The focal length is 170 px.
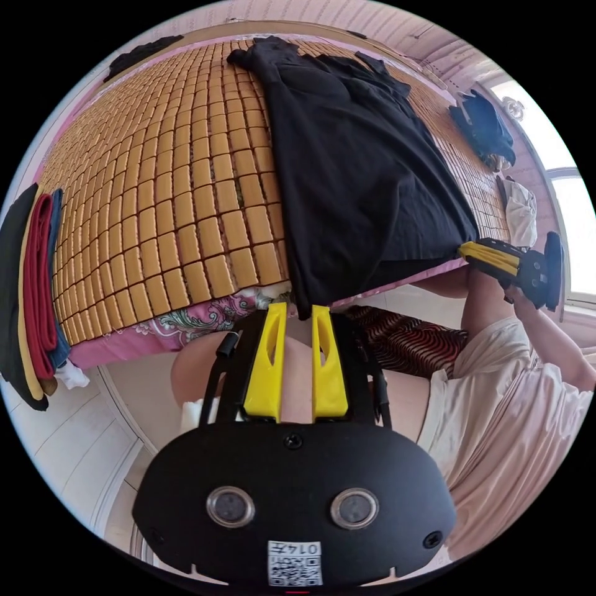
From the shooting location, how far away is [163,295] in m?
0.159

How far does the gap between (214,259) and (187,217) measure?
6.3cm

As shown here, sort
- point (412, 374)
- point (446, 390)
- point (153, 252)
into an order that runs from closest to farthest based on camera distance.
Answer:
point (153, 252) < point (446, 390) < point (412, 374)

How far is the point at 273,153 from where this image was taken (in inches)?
6.57

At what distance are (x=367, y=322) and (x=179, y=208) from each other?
24.22 inches

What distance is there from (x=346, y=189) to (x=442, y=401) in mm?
320

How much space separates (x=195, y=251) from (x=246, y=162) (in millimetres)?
122

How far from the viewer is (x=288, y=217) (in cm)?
17.5

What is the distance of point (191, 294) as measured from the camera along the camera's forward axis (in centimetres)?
16.7

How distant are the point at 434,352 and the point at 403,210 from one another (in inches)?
12.46

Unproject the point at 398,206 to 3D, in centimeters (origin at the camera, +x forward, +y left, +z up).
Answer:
(20.6, -14.3, 14.1)

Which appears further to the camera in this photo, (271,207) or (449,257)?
(449,257)

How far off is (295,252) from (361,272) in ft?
0.286

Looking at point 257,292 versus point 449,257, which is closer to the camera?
point 257,292

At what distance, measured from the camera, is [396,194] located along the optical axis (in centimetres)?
20.3

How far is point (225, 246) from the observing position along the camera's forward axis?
169mm

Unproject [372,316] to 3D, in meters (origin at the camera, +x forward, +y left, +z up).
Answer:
(0.620, -0.270, -0.047)

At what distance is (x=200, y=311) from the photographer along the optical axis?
17.7cm

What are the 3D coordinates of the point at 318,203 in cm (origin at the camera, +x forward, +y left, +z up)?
(18.2, -2.2, 11.6)

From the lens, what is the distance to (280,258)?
182 mm

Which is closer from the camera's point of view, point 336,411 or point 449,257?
point 336,411

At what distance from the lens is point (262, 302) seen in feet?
0.650

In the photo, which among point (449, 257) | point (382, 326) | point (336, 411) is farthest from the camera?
point (382, 326)
